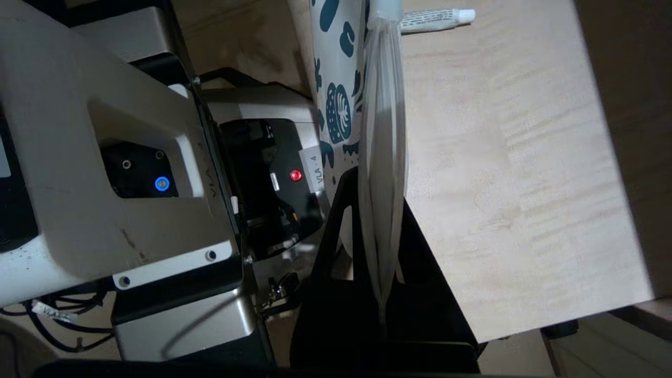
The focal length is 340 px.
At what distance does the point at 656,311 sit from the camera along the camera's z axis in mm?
242

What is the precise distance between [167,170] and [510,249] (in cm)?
35.4

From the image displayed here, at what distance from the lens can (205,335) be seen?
0.357m

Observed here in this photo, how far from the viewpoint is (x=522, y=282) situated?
26.0 cm

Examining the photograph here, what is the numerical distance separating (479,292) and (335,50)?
0.711ft

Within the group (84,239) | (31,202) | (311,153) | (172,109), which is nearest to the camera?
(31,202)

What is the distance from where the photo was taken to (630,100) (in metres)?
0.256

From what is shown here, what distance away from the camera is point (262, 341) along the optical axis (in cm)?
36.3

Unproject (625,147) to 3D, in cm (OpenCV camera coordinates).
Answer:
(21.7, -3.2, 25.6)

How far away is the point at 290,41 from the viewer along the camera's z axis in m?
1.054

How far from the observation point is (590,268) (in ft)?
0.846

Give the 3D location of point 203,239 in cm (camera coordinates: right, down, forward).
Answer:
(-12.0, 4.3, 29.7)

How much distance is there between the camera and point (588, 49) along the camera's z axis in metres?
0.257

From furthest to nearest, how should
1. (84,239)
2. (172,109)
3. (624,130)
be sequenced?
1. (172,109)
2. (624,130)
3. (84,239)

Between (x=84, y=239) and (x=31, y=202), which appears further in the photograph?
(x=84, y=239)

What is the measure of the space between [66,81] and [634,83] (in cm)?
37.6

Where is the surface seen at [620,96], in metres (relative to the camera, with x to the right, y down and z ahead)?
(0.214, -0.071, 0.256)

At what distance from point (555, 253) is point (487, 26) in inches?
7.16

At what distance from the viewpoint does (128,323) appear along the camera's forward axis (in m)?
0.361

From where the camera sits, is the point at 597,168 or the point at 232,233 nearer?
the point at 597,168

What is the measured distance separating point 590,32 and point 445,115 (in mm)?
126

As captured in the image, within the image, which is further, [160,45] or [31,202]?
[160,45]

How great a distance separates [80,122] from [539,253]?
313mm
